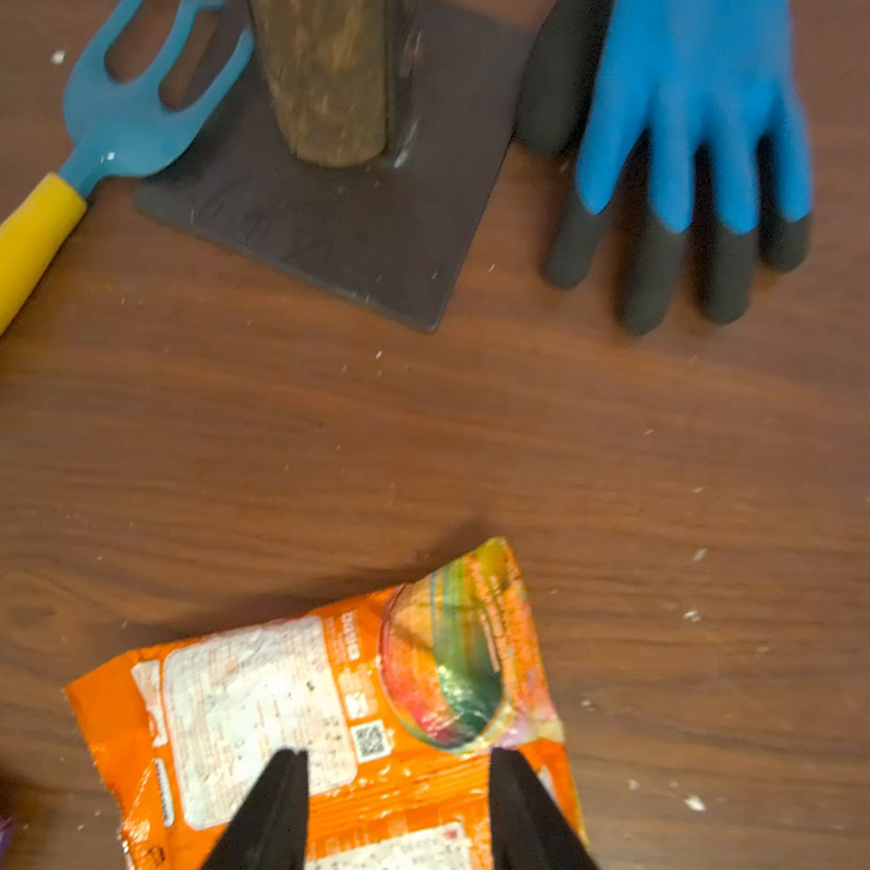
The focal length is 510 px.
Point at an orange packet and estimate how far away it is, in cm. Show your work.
Pixel: (402, 681)
Edges: (121, 827), (548, 694)
Apparent span = √((548 - 121)² + (827 - 694)²) = 447 px
True span ≈ 16.0 cm
Distance = focal length · true span / apparent span = 510 · 16.0 / 447 = 18.3 cm
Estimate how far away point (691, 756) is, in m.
0.202
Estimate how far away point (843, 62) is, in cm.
24.4
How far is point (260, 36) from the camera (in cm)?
18.0
